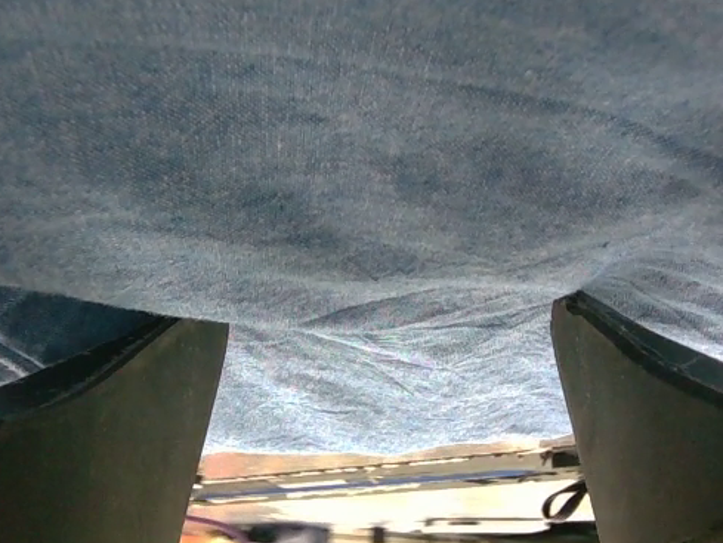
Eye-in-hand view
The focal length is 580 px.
distance between the point at (x=327, y=351) and the point at (x=331, y=196) (cm):
6.0
the point at (x=135, y=462) z distance from camera (cm):
10.0
the point at (x=327, y=351) depth estimate (cm):
15.3
estimated depth of the point at (x=435, y=173) (cm):
10.2
range to the point at (x=513, y=228) (cm):
11.3
